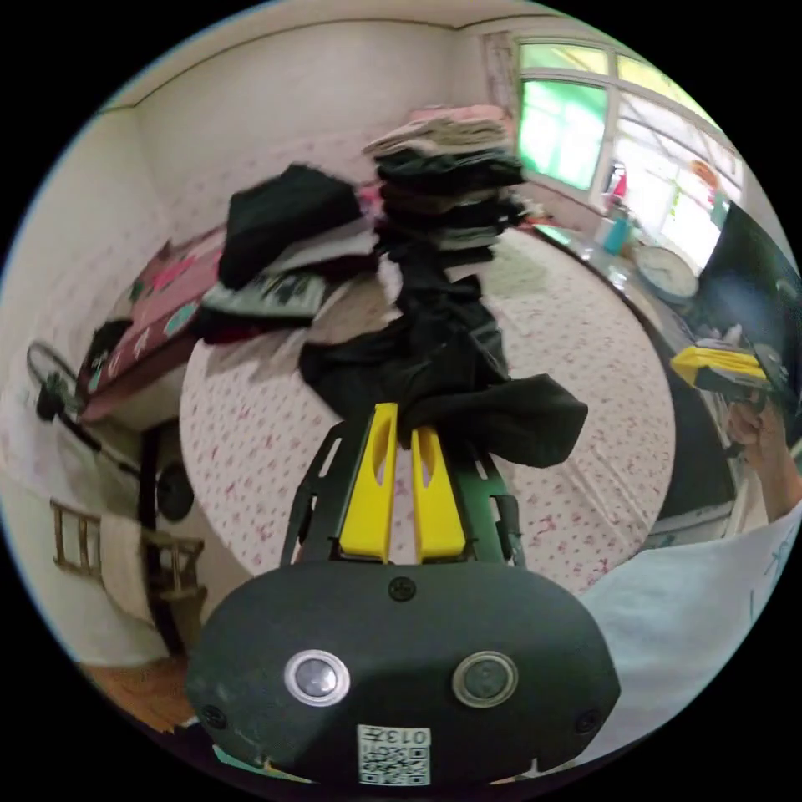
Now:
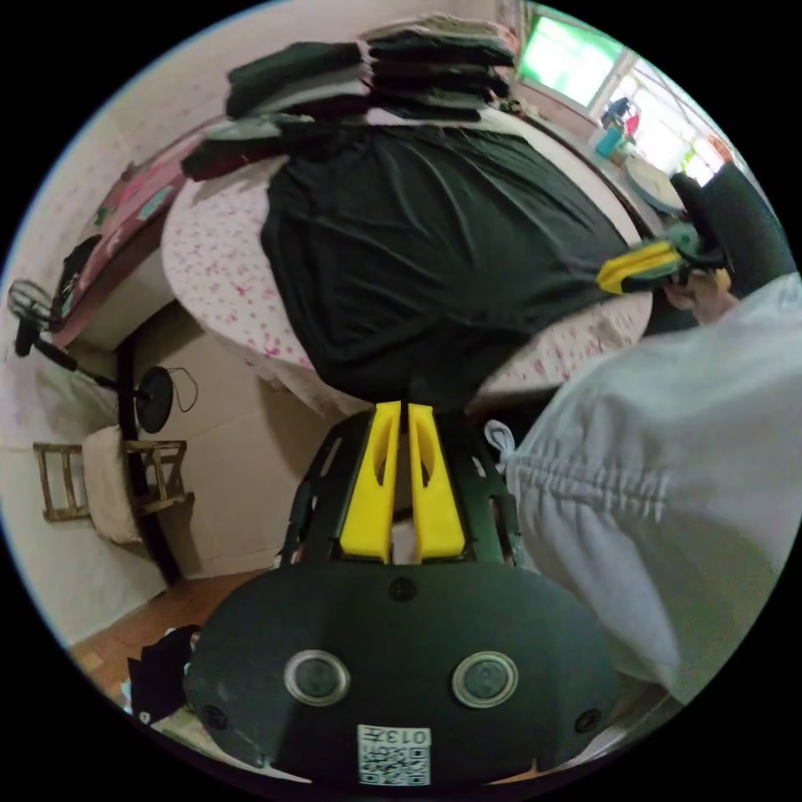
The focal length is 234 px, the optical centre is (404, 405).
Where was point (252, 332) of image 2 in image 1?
hidden
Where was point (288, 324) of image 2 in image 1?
hidden
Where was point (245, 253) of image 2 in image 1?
[261, 483]
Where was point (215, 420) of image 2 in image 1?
hidden
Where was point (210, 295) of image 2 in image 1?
[234, 520]
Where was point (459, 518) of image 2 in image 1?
on the gripper
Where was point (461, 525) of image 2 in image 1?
on the gripper
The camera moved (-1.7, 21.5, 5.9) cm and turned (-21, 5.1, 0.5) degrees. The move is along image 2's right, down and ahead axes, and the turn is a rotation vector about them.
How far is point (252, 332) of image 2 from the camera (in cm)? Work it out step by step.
Same point in image 1: hidden, so can't triangulate
Depth ≈ 22.6 cm
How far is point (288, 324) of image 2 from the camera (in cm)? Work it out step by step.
Same point in image 1: hidden, so can't triangulate
Depth ≈ 22.9 cm
